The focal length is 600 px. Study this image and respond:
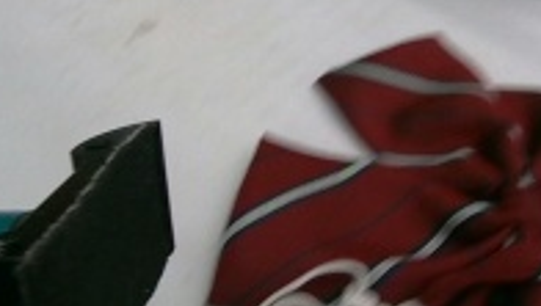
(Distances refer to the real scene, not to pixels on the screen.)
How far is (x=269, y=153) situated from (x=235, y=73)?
2.12 inches

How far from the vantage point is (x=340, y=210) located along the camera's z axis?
0.636 feet

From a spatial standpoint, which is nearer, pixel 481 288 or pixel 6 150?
pixel 481 288

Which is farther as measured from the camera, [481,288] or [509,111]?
[509,111]

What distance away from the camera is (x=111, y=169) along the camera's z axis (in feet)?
0.277

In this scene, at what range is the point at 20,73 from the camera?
9.94 inches

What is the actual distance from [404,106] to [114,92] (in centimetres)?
11.3

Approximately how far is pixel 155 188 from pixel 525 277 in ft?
0.354

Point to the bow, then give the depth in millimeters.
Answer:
(437, 213), 190 millimeters

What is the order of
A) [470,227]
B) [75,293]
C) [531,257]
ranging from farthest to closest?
1. [470,227]
2. [531,257]
3. [75,293]

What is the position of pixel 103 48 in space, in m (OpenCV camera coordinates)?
(-0.069, -0.044, 0.261)

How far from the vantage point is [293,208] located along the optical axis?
193 millimetres

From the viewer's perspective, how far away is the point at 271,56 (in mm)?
255

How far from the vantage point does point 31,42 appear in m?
0.265

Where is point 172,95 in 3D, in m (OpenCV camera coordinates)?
(-0.038, -0.023, 0.242)

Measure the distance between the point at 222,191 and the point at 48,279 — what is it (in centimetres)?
14.2

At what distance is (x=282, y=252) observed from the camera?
0.601 feet

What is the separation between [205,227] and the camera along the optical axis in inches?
7.94
